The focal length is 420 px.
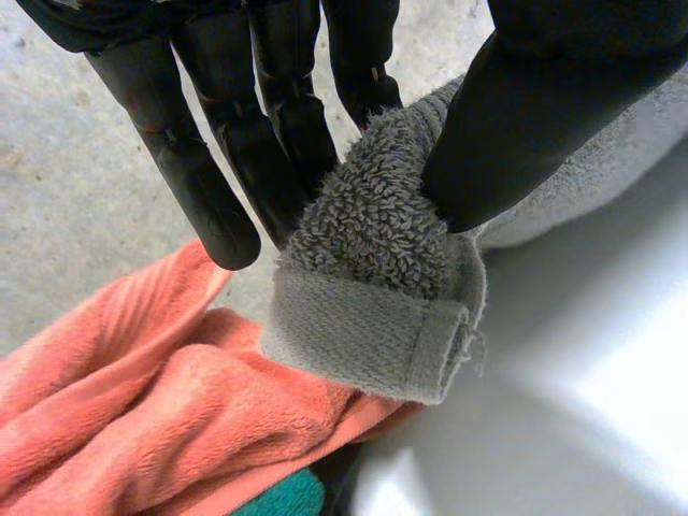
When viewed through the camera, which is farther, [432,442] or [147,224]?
[147,224]

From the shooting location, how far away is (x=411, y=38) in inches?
26.83

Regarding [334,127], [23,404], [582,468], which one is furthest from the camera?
[334,127]

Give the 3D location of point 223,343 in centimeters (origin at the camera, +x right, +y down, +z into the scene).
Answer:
(-8.7, 5.8, 30.0)

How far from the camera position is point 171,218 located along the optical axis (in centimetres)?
57.8

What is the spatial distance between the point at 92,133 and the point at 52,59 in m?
0.096

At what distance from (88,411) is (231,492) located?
97 mm

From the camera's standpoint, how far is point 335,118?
2.128 feet

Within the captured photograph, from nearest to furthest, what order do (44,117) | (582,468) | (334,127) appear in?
(582,468) → (44,117) → (334,127)

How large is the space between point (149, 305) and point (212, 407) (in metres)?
0.104

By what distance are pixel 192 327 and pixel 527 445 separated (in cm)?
21.9

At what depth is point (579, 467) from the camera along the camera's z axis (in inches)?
7.39

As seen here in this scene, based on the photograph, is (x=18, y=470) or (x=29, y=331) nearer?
(x=18, y=470)

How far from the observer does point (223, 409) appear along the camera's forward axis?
0.712 feet

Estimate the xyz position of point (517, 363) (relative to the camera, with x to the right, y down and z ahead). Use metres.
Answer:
(0.104, 0.061, 0.252)

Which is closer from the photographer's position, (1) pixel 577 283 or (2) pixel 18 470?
(2) pixel 18 470

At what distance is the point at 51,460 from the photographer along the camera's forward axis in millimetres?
207

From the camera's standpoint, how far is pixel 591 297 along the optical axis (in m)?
0.243

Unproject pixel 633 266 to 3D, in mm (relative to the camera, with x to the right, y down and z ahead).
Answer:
(163, 2, 236)

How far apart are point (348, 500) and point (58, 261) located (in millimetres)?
479

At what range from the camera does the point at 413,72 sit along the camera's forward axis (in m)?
0.687

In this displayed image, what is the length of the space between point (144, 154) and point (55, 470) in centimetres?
45.2

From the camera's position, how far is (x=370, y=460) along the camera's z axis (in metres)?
0.287
